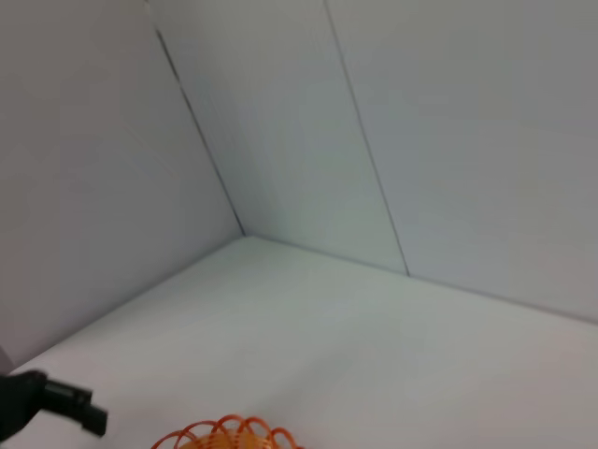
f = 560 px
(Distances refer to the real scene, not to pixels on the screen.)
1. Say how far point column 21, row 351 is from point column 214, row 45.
Roughly 541 mm.
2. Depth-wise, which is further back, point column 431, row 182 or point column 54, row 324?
Point column 54, row 324, by depth.
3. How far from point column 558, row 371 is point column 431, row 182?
It comes to 221 mm.
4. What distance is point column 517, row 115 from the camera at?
It's roughly 483 mm from the lens.
